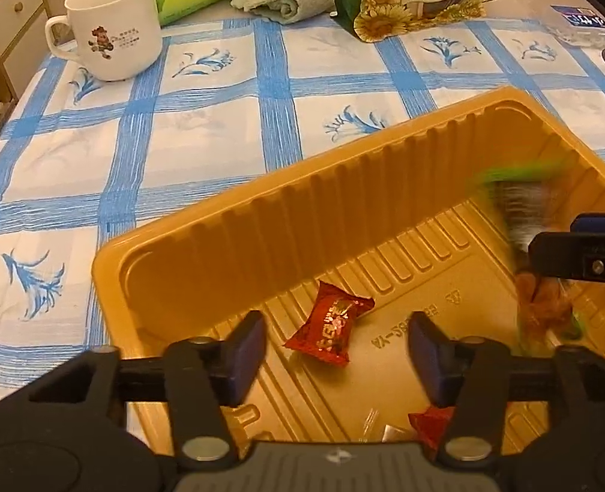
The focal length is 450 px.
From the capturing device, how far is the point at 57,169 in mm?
310

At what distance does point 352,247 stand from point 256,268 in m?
0.059

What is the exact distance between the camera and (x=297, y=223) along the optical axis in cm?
22.9

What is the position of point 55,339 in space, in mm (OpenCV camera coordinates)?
(-147, 58, 234)

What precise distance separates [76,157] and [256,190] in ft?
0.636

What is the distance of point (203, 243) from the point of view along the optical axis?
209 millimetres

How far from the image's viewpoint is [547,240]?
0.548 ft

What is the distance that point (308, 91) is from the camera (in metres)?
0.355

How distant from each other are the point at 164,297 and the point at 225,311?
4.1 centimetres

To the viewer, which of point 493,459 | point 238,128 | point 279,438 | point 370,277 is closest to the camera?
point 493,459

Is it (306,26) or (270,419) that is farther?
(306,26)

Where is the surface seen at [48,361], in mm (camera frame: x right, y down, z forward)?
(-149, 70, 226)

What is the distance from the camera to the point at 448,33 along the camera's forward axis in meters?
0.417

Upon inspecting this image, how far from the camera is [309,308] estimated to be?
245 millimetres

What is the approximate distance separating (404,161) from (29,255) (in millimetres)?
251

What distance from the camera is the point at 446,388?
0.293 ft

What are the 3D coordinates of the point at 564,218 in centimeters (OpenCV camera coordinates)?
(16.2, -1.5, 24.4)

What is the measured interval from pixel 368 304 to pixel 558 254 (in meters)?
0.101

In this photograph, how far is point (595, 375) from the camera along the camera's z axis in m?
0.077

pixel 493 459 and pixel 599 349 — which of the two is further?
pixel 599 349

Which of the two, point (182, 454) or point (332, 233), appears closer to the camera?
point (182, 454)

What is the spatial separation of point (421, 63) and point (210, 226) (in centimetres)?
28.3

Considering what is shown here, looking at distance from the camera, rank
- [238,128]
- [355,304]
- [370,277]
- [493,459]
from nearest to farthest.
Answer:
1. [493,459]
2. [355,304]
3. [370,277]
4. [238,128]
